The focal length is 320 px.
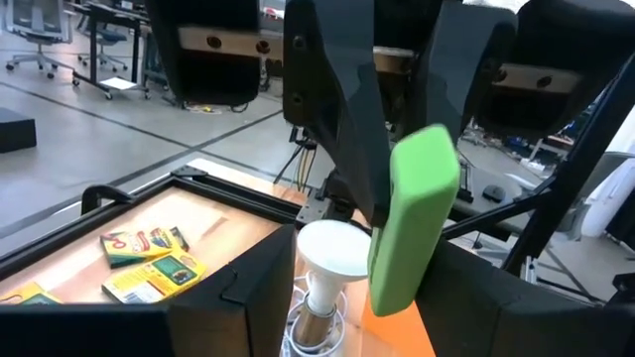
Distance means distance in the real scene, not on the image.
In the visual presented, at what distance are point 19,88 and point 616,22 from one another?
175.20 inches

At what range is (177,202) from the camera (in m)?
0.641

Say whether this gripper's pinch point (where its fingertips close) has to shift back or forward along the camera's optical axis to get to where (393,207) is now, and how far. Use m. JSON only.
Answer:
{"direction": "back", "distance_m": 0.036}

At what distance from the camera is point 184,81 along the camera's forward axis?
14.2 cm

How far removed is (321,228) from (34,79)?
4610 mm

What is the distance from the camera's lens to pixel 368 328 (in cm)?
47.2

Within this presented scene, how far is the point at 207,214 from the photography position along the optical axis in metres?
0.634

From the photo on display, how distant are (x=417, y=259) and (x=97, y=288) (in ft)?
1.542

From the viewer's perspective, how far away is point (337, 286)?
34.1 centimetres

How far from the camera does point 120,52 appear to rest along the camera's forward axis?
13.779ft

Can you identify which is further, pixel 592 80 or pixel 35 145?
pixel 35 145

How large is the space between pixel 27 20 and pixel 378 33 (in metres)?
4.960

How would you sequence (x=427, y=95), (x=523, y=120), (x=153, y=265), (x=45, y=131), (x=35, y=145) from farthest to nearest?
1. (x=45, y=131)
2. (x=35, y=145)
3. (x=153, y=265)
4. (x=523, y=120)
5. (x=427, y=95)

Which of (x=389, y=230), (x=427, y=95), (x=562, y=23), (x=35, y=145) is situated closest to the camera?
(x=389, y=230)

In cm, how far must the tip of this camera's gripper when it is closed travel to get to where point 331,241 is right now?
24.4

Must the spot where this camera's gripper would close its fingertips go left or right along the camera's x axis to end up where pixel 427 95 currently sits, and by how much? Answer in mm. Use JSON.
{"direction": "right", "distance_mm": 23}

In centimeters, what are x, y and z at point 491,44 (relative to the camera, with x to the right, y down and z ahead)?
(5.9, -4.8, 11.0)

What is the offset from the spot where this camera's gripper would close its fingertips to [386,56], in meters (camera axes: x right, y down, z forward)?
(0.017, -0.070, 0.021)

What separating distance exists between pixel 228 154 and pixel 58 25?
101.46 inches

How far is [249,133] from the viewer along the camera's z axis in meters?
3.860

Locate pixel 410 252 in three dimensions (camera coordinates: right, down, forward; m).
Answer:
(0.021, 0.017, 0.076)

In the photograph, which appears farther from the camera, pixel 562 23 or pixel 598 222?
pixel 598 222

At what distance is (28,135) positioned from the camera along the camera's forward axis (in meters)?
2.247

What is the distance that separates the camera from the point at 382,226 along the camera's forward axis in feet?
0.272

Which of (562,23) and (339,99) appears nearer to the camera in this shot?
(339,99)

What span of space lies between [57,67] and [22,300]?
4.849m

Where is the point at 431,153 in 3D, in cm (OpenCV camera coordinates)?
(2.4, -0.6, 6.9)
